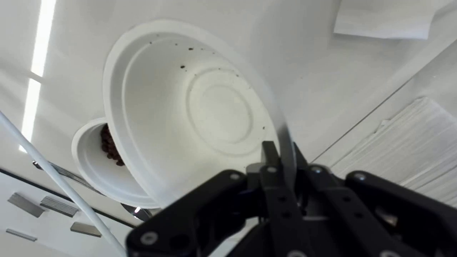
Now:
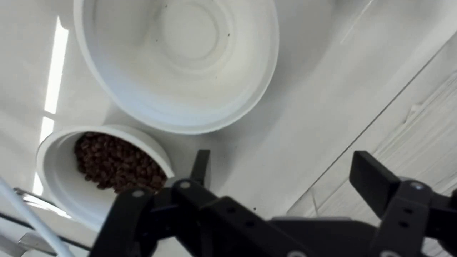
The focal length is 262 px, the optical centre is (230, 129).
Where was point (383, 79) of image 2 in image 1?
[362, 98]
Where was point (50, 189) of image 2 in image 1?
[81, 166]
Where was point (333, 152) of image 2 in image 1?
[317, 151]
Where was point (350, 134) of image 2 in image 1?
[332, 138]
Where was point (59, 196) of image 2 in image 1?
[87, 171]
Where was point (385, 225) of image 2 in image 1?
on the gripper
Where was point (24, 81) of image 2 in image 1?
[59, 72]
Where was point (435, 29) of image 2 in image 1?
[407, 65]
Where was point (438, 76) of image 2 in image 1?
[405, 100]
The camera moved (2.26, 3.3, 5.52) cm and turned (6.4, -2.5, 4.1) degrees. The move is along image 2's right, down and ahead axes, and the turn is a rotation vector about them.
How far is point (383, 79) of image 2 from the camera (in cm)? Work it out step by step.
Same point in image 1: (362, 98)
Lens distortion: small
Corrected for the turn = (362, 98) rotated by (-6.4, 2.5, -4.1) degrees = (374, 117)
Shift in y = 117 − 79 = 38 px
Pixels from centre = 117 − 129 = -12 px
Depth = (focal length × move down − pixels from centre × move ahead) ÷ shift = (262 × 3.3 − (-12) × 5.52) ÷ 38 = (864.6 − (-66.24)) ÷ 38 = 930.84 ÷ 38 = 24.5 cm
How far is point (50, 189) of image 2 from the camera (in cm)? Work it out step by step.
Same point in image 1: (81, 166)
Lens distortion: small
Corrected for the turn = (81, 166) rotated by (-6.4, 2.5, -4.1) degrees = (96, 205)
Shift in x = 96 − 50 = 46 px
Pixels from centre = 96 − 230 = -134 px
Depth = (focal length × move right − pixels from centre × move ahead) ÷ shift = (262 × 2.26 − (-134) × 5.52) ÷ 46 = (592.12 − (-739.68)) ÷ 46 = 1331.8 ÷ 46 = 29.0 cm
